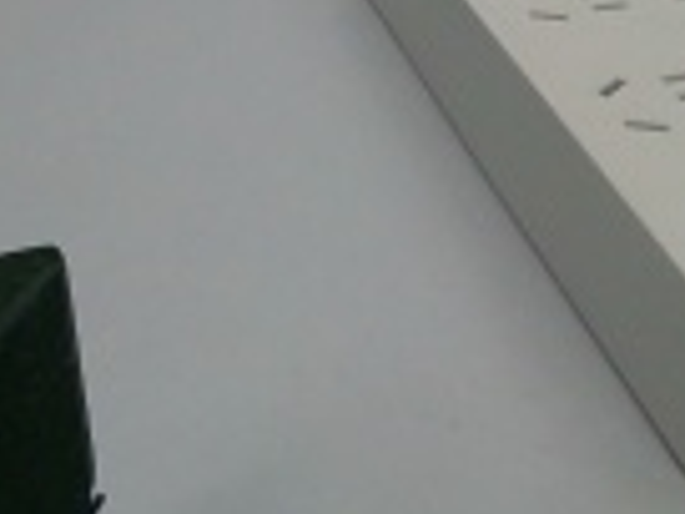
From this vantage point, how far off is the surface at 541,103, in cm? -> about 20.4 centimetres
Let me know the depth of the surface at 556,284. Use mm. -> about 208 millimetres
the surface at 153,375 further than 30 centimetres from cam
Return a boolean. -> false
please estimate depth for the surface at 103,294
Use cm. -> about 20.9 centimetres
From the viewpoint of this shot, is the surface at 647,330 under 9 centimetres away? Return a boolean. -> false
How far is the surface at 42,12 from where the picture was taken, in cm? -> about 29.5 centimetres
